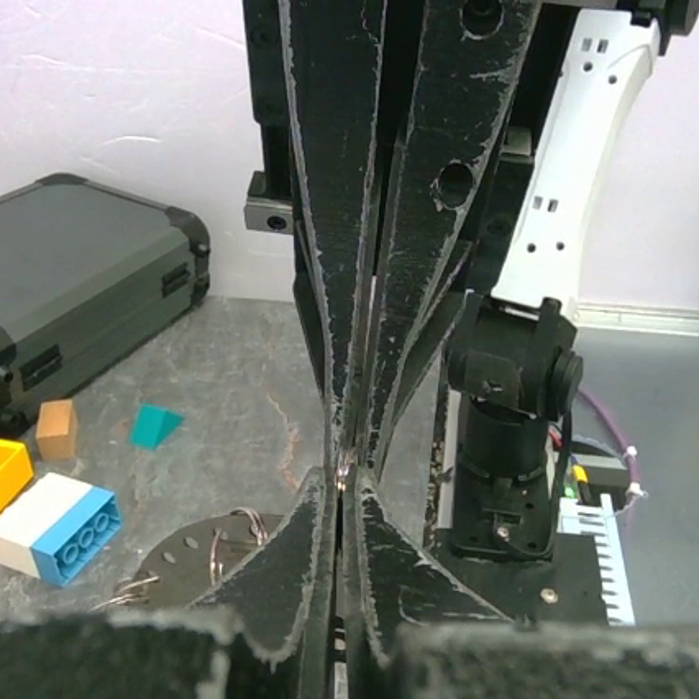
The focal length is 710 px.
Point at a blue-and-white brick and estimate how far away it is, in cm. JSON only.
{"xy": [61, 520], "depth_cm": 46.9}
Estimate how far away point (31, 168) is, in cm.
81.7
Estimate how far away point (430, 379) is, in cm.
67.4
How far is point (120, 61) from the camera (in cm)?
73.5
